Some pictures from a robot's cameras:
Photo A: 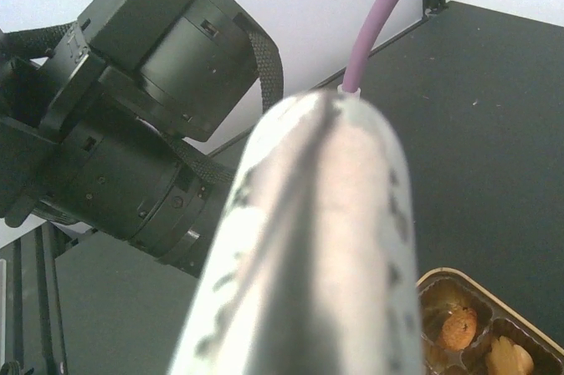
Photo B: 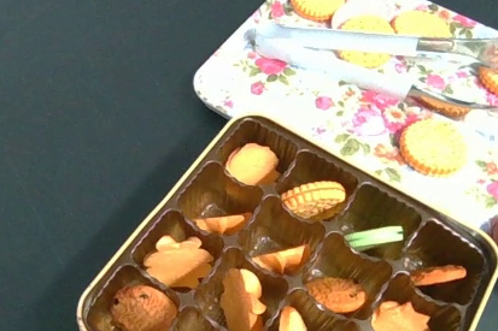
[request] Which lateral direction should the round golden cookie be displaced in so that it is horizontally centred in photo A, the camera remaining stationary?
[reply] left
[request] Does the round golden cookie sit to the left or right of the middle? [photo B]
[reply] right
